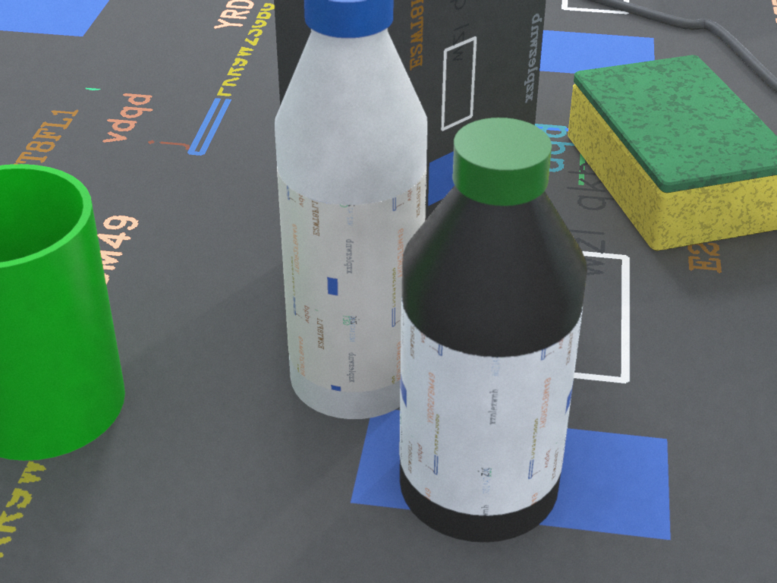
Prompt: Length of the straight line joining the bottle at pixel column 489, row 341 and the sponge at pixel column 676, row 150, in cm?
Response: 23.5 cm

Prompt: How far into the scene is point column 420, row 219, counting from the camera, in cm?
Response: 46.3 cm

Prompt: distance camera point column 196, row 493
[cm]
Response: 47.2 cm

